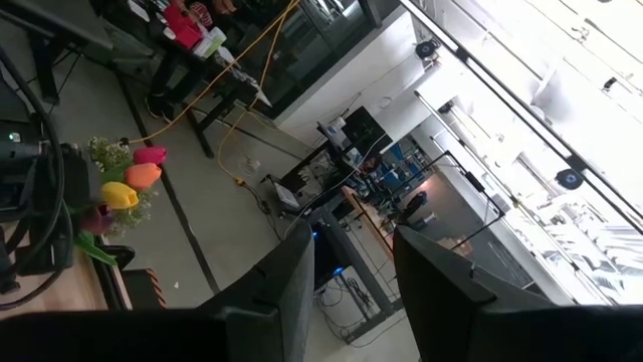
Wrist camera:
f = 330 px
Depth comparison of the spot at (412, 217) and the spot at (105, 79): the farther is the spot at (412, 217).
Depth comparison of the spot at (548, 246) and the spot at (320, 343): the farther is the spot at (548, 246).
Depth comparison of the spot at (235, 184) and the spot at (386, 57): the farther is the spot at (386, 57).
